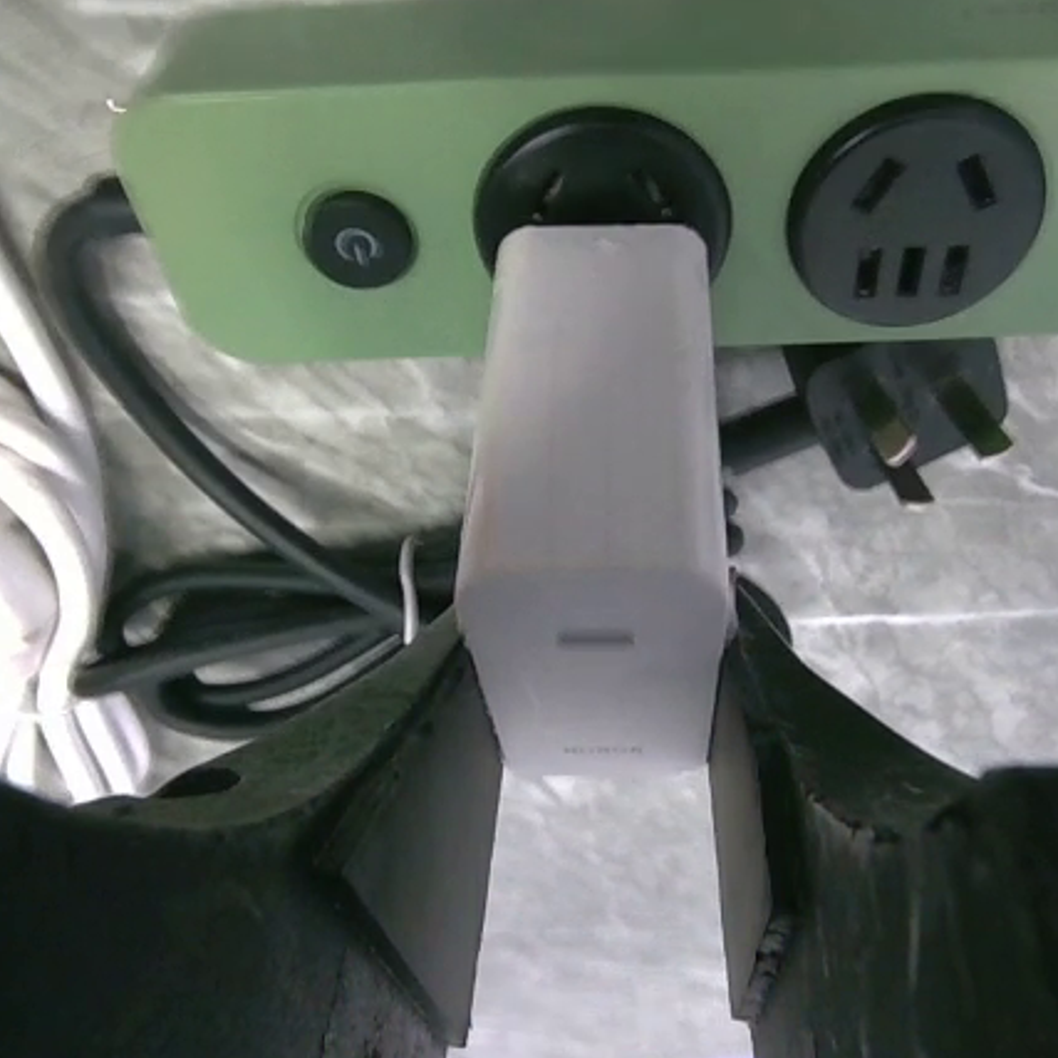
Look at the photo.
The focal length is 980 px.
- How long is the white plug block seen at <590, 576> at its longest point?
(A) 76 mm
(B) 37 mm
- (A) 76 mm
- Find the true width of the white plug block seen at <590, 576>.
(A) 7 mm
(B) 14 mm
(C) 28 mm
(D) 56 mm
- (C) 28 mm
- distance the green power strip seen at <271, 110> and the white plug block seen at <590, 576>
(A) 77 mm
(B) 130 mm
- (A) 77 mm
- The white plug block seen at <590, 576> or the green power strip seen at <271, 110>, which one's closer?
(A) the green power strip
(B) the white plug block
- (B) the white plug block
